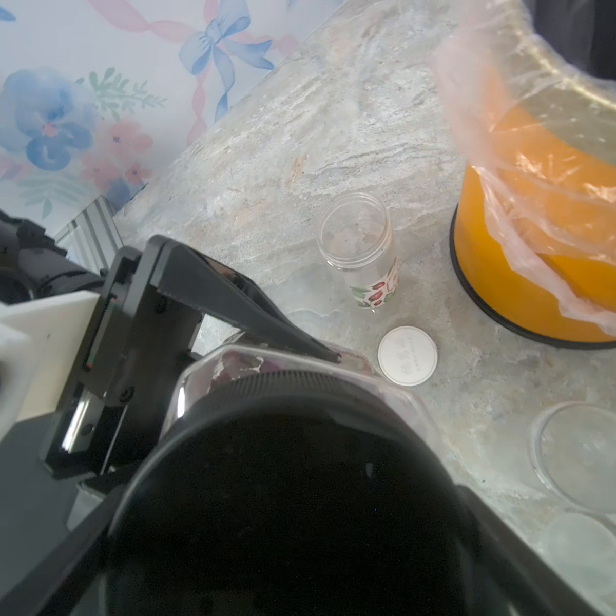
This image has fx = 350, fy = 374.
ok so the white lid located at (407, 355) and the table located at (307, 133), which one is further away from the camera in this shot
the table
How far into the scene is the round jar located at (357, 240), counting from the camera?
28.7 centimetres
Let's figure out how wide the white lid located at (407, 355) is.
6.7 centimetres
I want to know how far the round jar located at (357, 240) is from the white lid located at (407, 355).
16.9 centimetres
